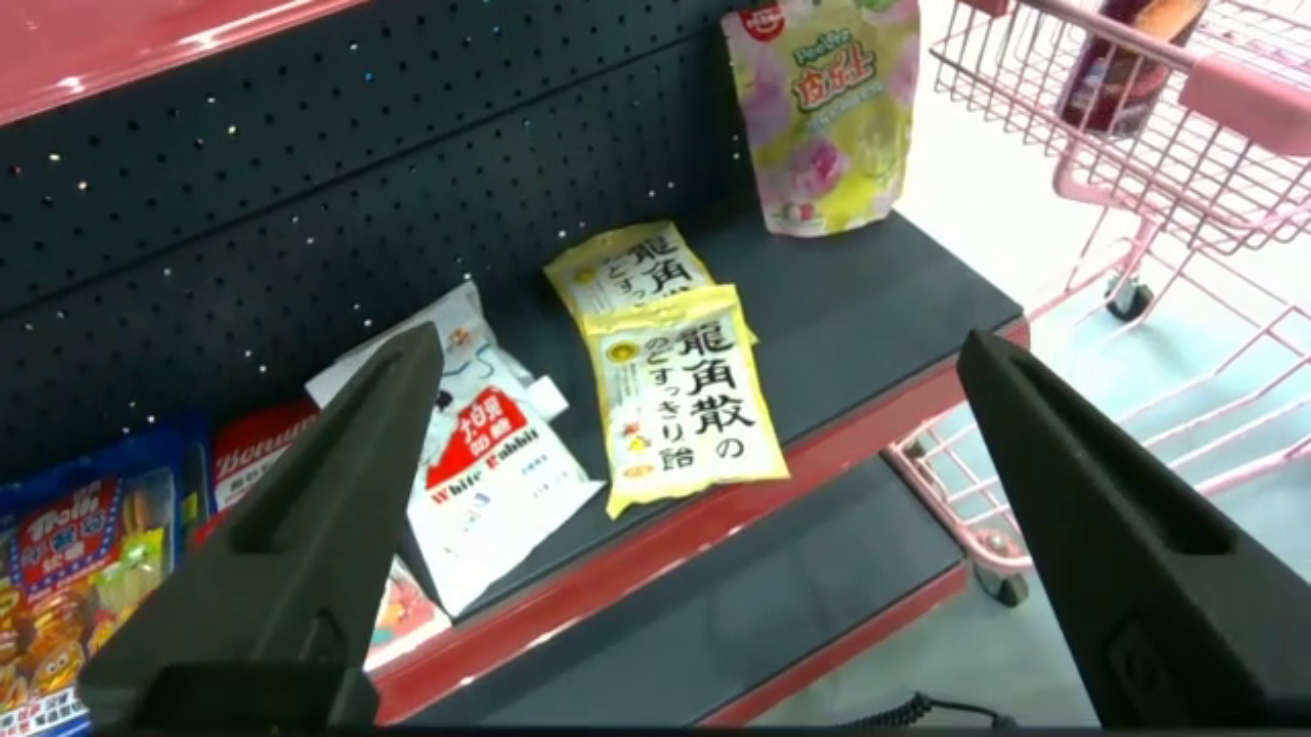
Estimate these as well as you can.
**What distance is the yellow snack bag @ x=685, y=412 from the camera at (cm)?**
50.7 cm.

**Confirm or deny: the yellow snack bag @ x=685, y=412 is wider than 8.5 cm.**
Yes.

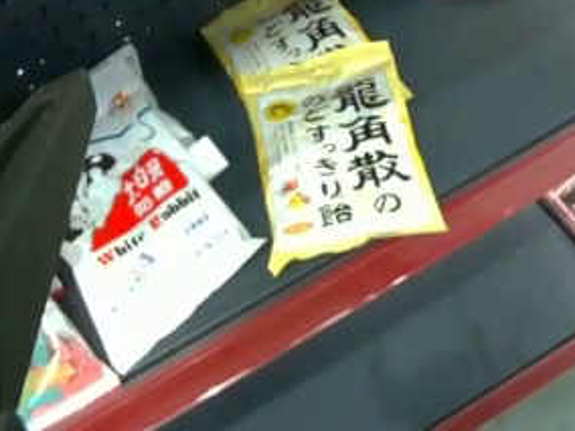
**What distance is the yellow snack bag @ x=343, y=175 from the camera at (cm)?**
50.7 cm.

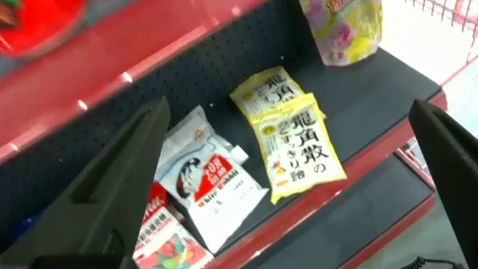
**What distance is the yellow snack bag @ x=303, y=165 from the camera at (cm)?**
53.5 cm.

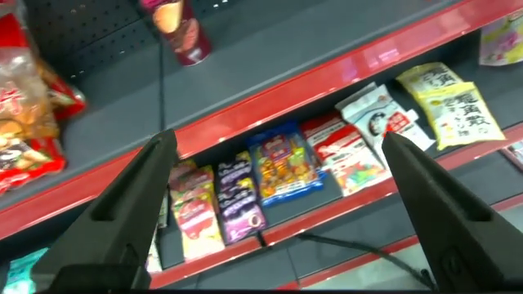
**What distance is the maroon chip can from the camera at (cm)?**
39.6 cm.

